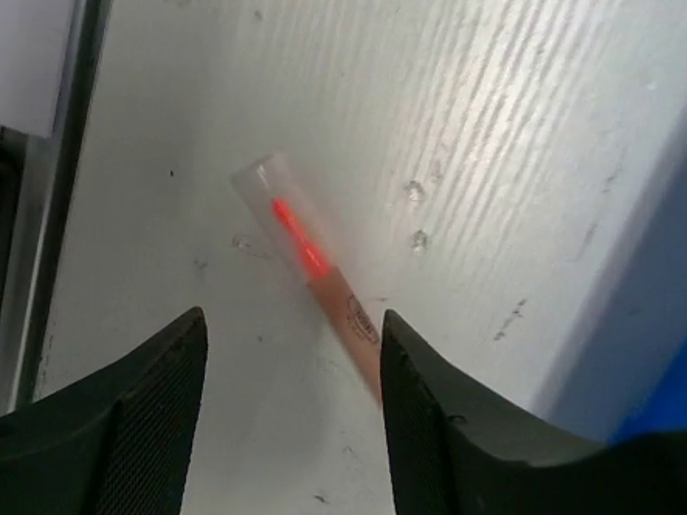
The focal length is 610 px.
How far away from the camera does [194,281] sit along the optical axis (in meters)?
0.191

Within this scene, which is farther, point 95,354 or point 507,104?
point 95,354

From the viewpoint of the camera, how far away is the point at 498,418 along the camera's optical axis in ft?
0.276

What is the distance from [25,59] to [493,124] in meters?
0.137

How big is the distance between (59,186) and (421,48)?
0.116m

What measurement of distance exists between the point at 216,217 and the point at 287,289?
3.2 cm

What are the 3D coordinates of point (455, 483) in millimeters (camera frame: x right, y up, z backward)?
(12, -25, -68)

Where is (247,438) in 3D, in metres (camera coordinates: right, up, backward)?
(-0.033, -0.062, -0.208)

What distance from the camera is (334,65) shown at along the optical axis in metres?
0.173

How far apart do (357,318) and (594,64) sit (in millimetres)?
101

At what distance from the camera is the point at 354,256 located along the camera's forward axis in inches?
7.47

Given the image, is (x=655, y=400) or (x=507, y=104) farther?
(x=655, y=400)

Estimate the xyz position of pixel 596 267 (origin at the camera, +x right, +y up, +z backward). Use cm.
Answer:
(7.8, -0.3, -19.2)

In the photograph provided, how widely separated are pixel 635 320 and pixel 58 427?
177 millimetres

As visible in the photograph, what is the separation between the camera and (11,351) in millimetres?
199

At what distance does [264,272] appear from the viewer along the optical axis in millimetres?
191

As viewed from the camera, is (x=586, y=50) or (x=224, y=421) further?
(x=224, y=421)

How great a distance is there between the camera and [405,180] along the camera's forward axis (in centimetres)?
18.3

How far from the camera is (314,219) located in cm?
18.6

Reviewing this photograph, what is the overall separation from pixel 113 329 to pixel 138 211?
41 mm

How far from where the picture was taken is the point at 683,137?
0.591 feet
